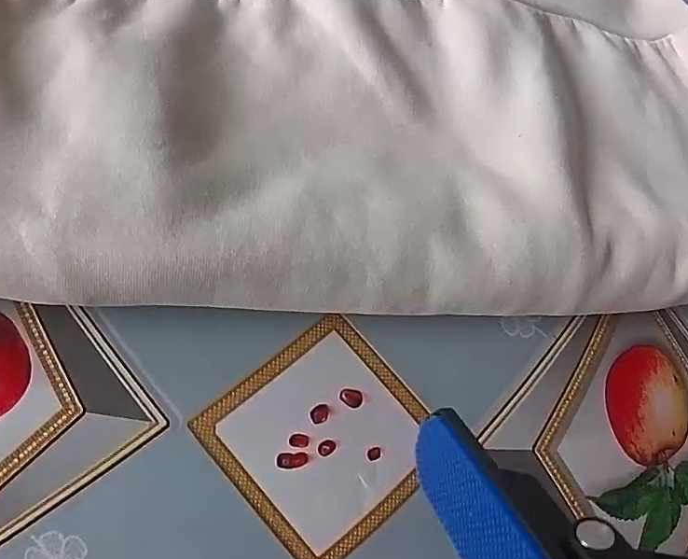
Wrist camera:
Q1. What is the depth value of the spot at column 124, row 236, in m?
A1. About 0.167 m from the camera.

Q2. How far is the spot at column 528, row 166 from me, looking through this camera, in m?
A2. Looks like 0.221 m.

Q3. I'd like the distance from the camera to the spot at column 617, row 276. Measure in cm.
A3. About 21.5 cm.

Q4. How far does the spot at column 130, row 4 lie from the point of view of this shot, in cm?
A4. Around 23.4 cm.

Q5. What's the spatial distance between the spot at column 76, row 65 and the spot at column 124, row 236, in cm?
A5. My estimate is 9.4 cm.

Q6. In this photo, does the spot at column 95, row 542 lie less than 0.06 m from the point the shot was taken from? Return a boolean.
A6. false

